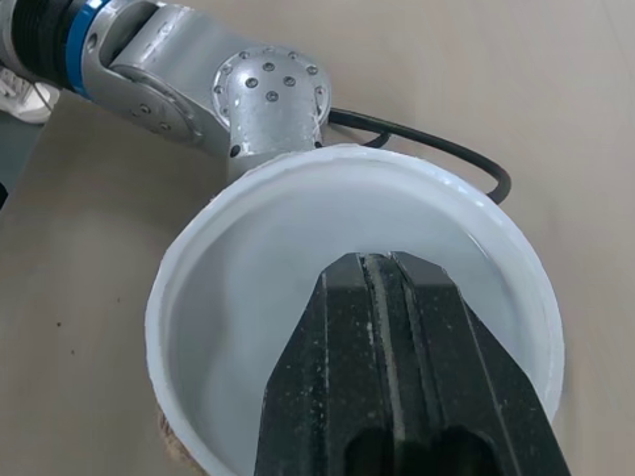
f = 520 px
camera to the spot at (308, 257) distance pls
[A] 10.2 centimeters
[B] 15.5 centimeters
[A]
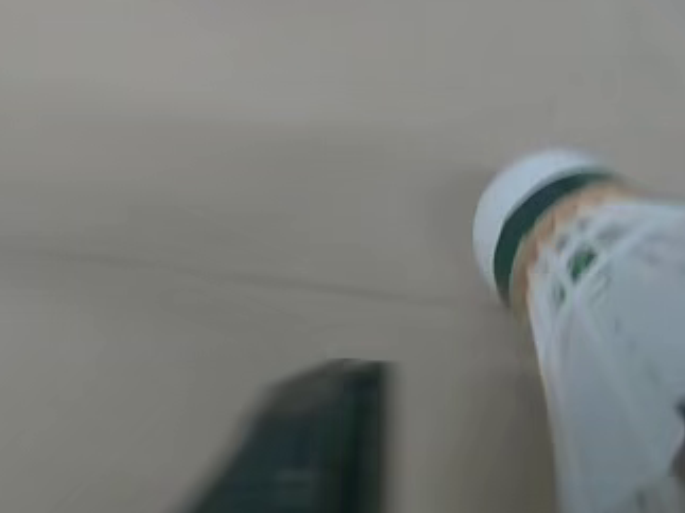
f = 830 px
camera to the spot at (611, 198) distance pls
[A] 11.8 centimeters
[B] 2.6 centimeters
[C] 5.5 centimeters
[A]
